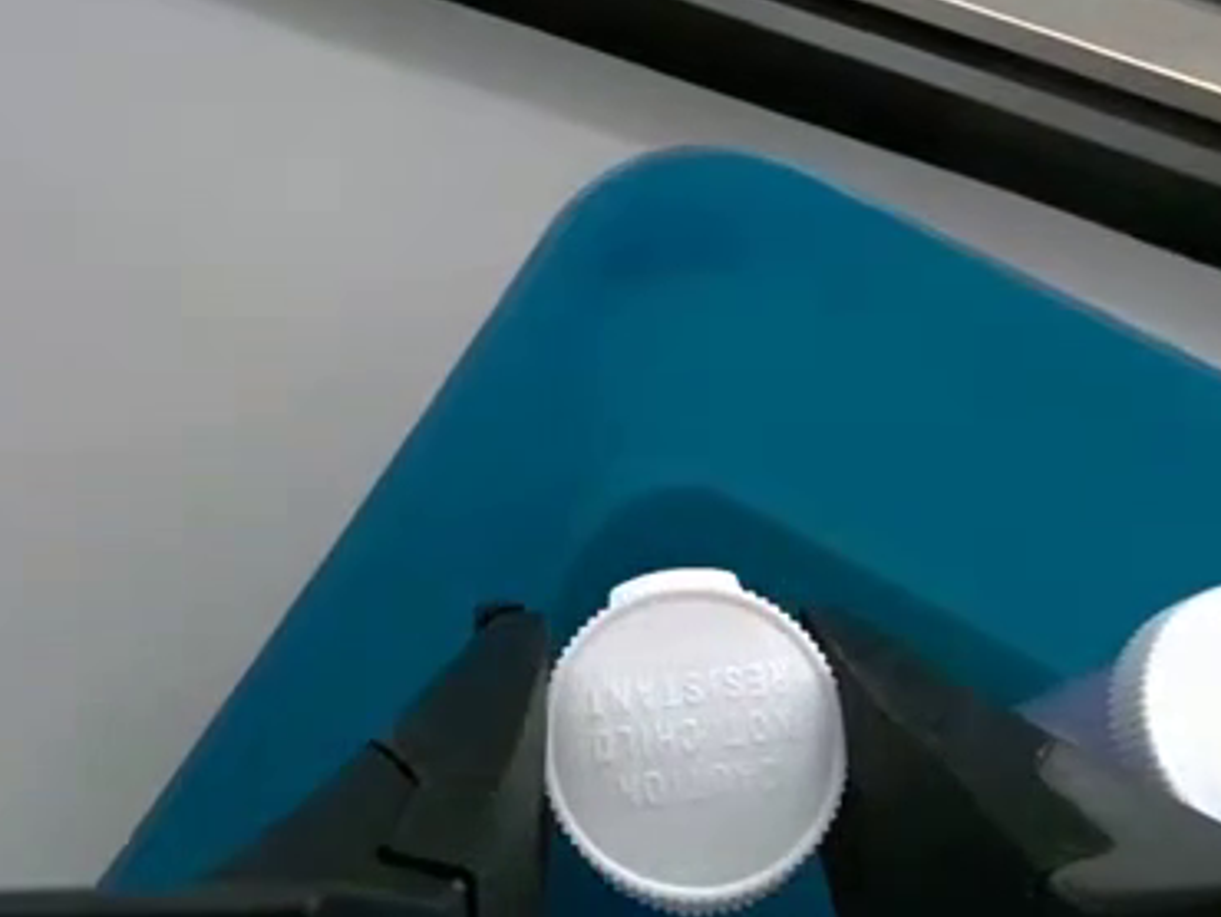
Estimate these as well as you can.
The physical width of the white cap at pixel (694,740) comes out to 1.0 inches.
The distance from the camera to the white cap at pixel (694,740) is 3.6 inches.
